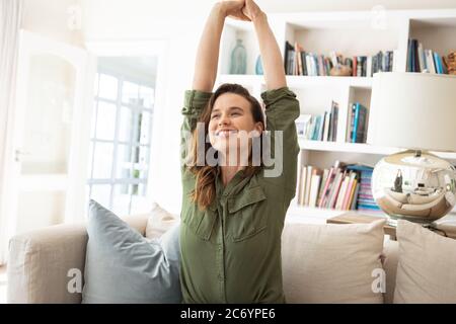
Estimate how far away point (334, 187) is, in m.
3.600
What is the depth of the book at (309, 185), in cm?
367.6
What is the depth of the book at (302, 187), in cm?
368.9
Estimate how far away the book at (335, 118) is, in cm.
364.5
